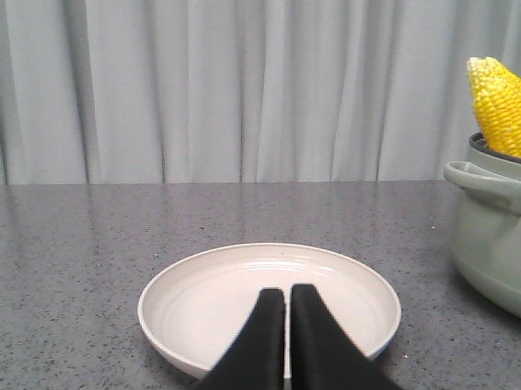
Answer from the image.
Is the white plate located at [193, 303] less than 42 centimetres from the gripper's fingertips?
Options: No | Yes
Yes
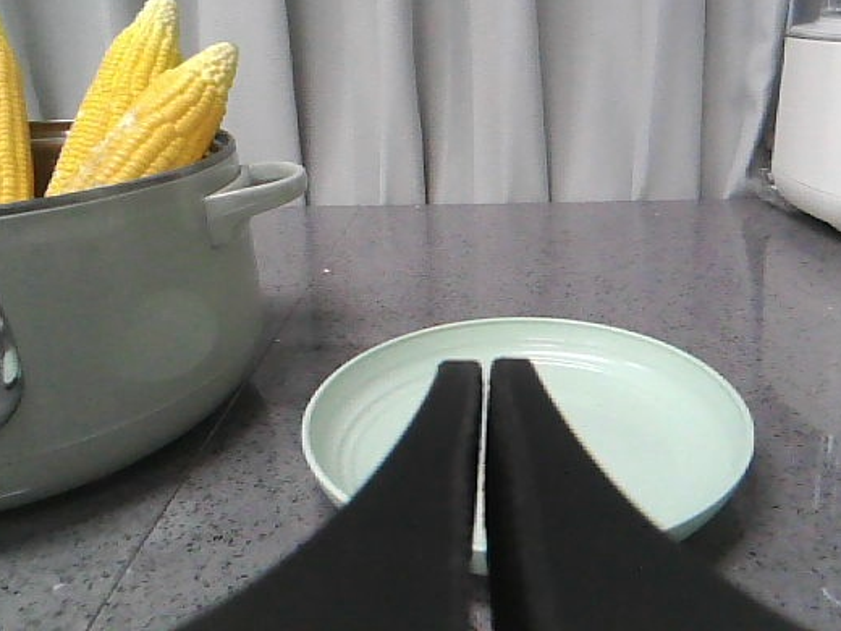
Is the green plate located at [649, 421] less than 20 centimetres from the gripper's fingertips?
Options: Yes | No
No
